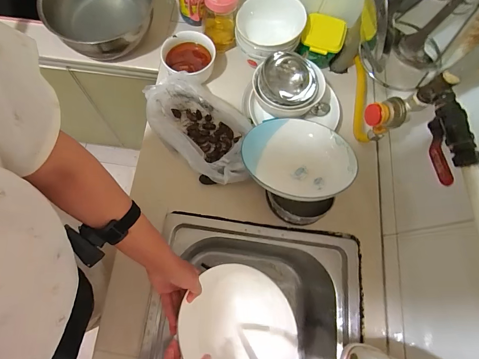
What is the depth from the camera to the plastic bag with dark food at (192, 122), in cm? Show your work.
Opposite edges: (146, 103), (248, 173)
Real size across the line of sight ≈ 27.0 cm
Apparent size = √((248 − 146)² + (173 − 103)²) = 124 px
Focal length ≈ 280 px
Depth = focal length × real size / apparent size = 280 × 27.0 / 124 = 61.0 cm
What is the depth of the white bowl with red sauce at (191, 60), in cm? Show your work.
Opposite edges: (160, 57), (215, 57)
Real size across the line of sight ≈ 13.4 cm
Apparent size = 215 − 160 = 55 px
Depth = focal length × real size / apparent size = 280 × 13.4 / 55 = 68.2 cm
